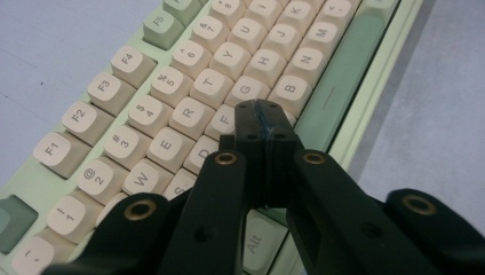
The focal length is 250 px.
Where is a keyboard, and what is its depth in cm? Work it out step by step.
Location: (172, 86)
Edges: (23, 164), (407, 31)
Span in pixels = √((407 − 23)² + (164 − 31)²) = 406 px
Physical span ≈ 21.3 cm
Depth = focal length × physical span / span in pixels = 250 × 21.3 / 406 = 13.1 cm
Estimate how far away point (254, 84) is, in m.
0.122
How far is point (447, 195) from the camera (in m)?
0.117
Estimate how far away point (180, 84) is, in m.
0.125
